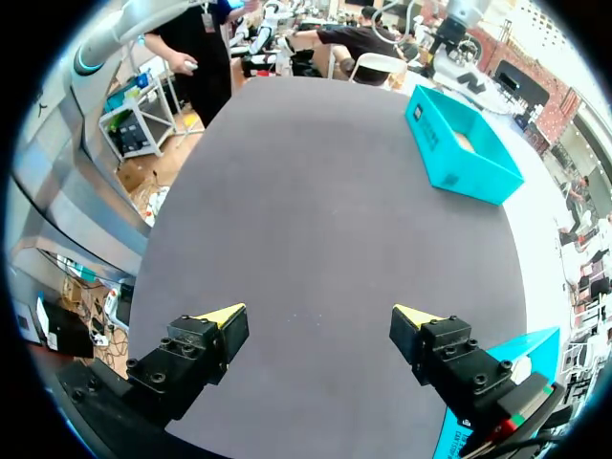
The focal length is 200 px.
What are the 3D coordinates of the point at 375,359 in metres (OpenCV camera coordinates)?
(0.089, 0.200, 0.272)

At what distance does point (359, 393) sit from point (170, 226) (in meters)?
0.475

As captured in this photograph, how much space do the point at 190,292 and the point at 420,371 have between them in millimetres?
354

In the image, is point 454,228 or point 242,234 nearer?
point 242,234

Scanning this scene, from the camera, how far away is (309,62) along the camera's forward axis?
1612mm

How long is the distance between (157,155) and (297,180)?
1.982 m

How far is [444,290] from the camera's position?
13.01 inches

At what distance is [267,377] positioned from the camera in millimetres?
247

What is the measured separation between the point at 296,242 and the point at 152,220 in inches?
34.02

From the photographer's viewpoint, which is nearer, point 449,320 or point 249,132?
point 449,320

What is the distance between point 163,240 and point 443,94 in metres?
0.928

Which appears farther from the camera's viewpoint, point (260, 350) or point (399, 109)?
point (399, 109)

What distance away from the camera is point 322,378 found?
0.834 ft

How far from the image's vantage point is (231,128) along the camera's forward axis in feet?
1.591

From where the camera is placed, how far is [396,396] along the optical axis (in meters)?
0.241

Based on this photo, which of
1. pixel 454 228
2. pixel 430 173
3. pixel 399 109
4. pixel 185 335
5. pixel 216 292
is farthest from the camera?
pixel 399 109

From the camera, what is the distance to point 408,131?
1.793 ft

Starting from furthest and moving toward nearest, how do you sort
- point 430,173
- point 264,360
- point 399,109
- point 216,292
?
1. point 399,109
2. point 430,173
3. point 216,292
4. point 264,360

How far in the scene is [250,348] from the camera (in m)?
0.265

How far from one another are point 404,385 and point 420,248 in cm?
26.5

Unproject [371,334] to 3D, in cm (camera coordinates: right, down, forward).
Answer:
(8.3, 16.1, 29.1)

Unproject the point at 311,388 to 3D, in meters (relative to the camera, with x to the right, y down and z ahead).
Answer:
(-0.014, 0.238, 0.245)

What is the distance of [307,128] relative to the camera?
0.497 metres
